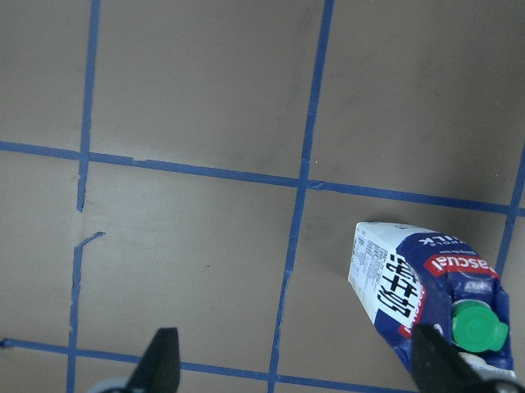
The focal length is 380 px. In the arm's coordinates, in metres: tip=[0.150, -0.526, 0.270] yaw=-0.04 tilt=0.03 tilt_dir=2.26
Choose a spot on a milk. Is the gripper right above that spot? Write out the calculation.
Milk: at (426, 287)
Spot straight below the gripper: (280, 225)
Error right in the image ≈ 0.102 m
Error up in the image ≈ -0.020 m
Image right, in the arm's axes = (cos(yaw), sin(yaw)) = (cos(-0.04), sin(-0.04)) = (0.999, -0.040)
Image up, in the arm's axes = (-sin(yaw), cos(yaw)) = (0.040, 0.999)
Move = error right × image right + error up × image up = 0.102 × (0.999, -0.040) + (-0.020) × (0.040, 0.999) = (0.101, -0.024) m
Goal = tip + move = (0.150, -0.526) + (0.101, -0.024) = (0.251, -0.550) m
Length of the move = √(0.101² + (-0.024)²) = 0.104 m
Lined up (within 0.02 m)? 0.104 ≥ 0.02, so no
